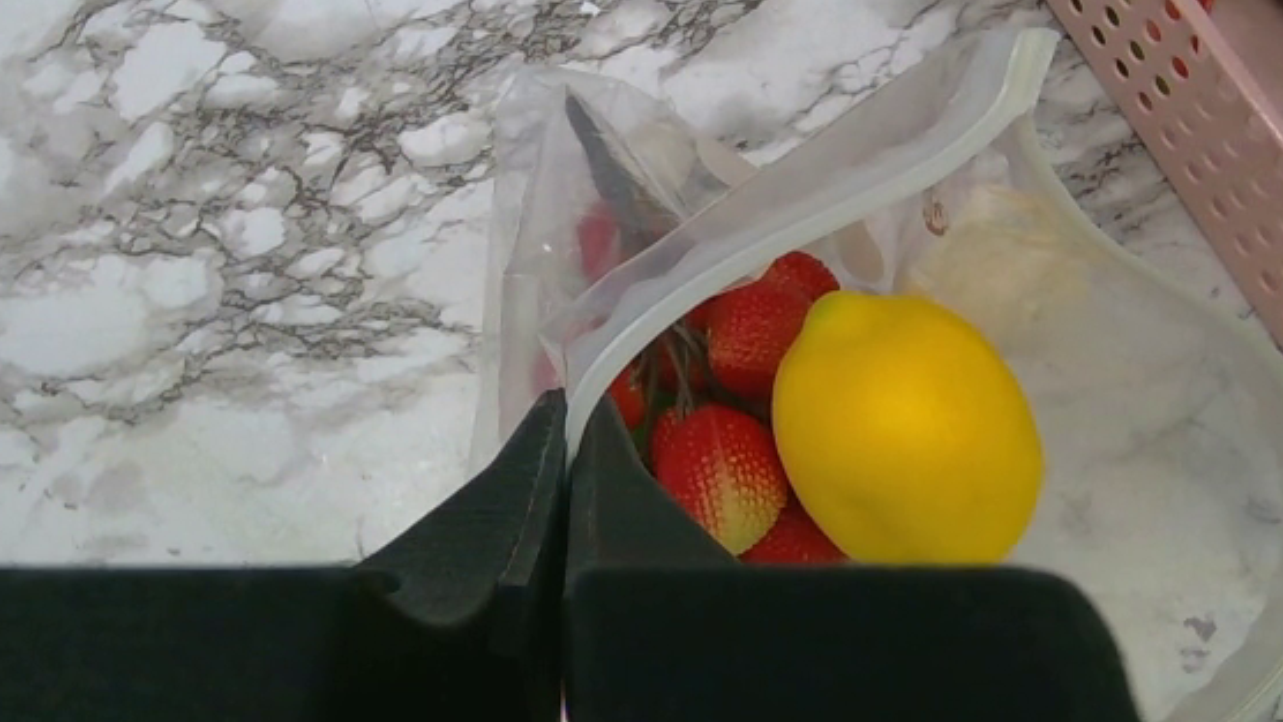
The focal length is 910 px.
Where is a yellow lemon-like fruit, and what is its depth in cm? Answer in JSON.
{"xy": [905, 430], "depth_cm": 21.8}
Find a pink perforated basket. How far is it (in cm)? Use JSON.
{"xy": [1235, 100], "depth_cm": 27.0}
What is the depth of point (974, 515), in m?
0.221
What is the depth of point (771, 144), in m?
0.364
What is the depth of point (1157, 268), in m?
0.332
